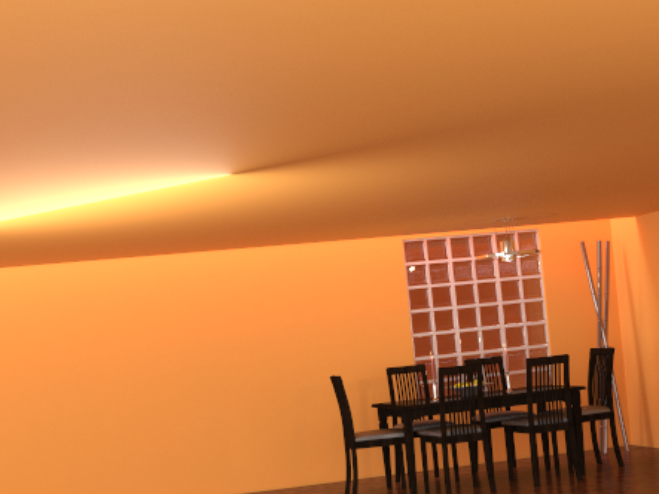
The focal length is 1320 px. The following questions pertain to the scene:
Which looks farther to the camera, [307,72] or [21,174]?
[21,174]

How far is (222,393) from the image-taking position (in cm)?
936

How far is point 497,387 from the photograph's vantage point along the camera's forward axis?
9.29 m

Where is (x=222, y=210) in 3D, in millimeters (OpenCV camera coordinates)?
(-520, -174, 6450)

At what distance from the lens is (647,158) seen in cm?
601

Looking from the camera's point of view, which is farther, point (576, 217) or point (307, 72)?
point (576, 217)

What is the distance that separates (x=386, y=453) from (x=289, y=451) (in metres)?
0.96

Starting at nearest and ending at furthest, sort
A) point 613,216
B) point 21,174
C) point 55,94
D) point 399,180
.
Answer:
point 55,94
point 21,174
point 399,180
point 613,216

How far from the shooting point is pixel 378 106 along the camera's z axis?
3945mm

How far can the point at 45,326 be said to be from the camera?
9.12 m

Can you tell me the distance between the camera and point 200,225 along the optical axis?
23.3ft

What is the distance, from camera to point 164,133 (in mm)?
4045

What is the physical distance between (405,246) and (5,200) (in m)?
4.89

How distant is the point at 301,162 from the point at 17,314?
462 centimetres

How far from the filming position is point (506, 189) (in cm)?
680

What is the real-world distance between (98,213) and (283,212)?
112 centimetres

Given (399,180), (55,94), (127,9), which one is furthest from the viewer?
(399,180)

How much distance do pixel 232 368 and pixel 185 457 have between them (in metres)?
0.72

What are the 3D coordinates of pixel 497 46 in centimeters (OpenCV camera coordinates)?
(41, -49, 327)

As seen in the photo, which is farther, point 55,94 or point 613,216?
point 613,216

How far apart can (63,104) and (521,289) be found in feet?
22.5

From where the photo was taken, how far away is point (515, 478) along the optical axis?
863cm

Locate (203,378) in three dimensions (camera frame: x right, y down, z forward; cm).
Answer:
(-90, 94, 933)
